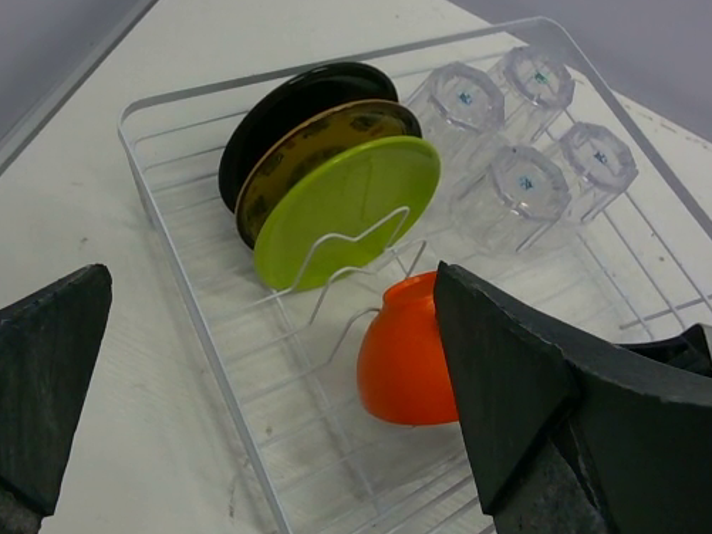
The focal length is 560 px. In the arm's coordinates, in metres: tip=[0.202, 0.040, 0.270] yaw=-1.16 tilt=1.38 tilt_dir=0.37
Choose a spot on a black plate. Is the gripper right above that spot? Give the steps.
Black plate: pixel (327, 87)
Going straight down, the gripper lands at: (184, 443)
Gap right in the picture ≈ 0.060 m
Gap up in the picture ≈ 0.201 m
Picture right, in the arm's axes = (cos(yaw), sin(yaw)) = (cos(-1.16), sin(-1.16)) = (0.399, -0.917)
Picture up, in the arm's axes = (-sin(yaw), cos(yaw)) = (0.917, 0.399)
Move = gap right × picture right + gap up × picture up = 0.060 × (0.399, -0.917) + 0.201 × (0.917, 0.399) = (0.208, 0.025) m
New position = tip + move = (0.202, 0.040) + (0.208, 0.025) = (0.410, 0.065) m
Length of the move = √(0.208² + 0.025²) = 0.209 m
Lined up (within 0.02 m)? 0.209 ≥ 0.02, so no
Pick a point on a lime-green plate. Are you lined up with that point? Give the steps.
Lime-green plate: pixel (378, 176)
Going straight down, the gripper lands at: (184, 443)
Gap right in the picture ≈ 0.101 m
Gap up in the picture ≈ 0.151 m
Picture right, in the arm's axes = (cos(yaw), sin(yaw)) = (cos(-1.16), sin(-1.16)) = (0.399, -0.917)
Picture up, in the arm's axes = (-sin(yaw), cos(yaw)) = (0.917, 0.399)
Move = gap right × picture right + gap up × picture up = 0.101 × (0.399, -0.917) + 0.151 × (0.917, 0.399) = (0.179, -0.032) m
New position = tip + move = (0.202, 0.040) + (0.179, -0.032) = (0.381, 0.008) m
Length of the move = √(0.179² + (-0.032)²) = 0.182 m
Lined up (within 0.02 m)? 0.182 ≥ 0.02, so no
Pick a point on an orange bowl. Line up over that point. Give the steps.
Orange bowl: pixel (404, 375)
Going straight down, the gripper lands at: (184, 443)
Gap right in the picture ≈ 0.113 m
Gap up in the picture ≈ 0.027 m
Picture right, in the arm's axes = (cos(yaw), sin(yaw)) = (cos(-1.16), sin(-1.16)) = (0.399, -0.917)
Picture up, in the arm's axes = (-sin(yaw), cos(yaw)) = (0.917, 0.399)
Move = gap right × picture right + gap up × picture up = 0.113 × (0.399, -0.917) + 0.027 × (0.917, 0.399) = (0.070, -0.093) m
New position = tip + move = (0.202, 0.040) + (0.070, -0.093) = (0.272, -0.053) m
Length of the move = √(0.070² + (-0.093)²) = 0.116 m
Already lined up (within 0.02 m)? 0.116 ≥ 0.02, so no
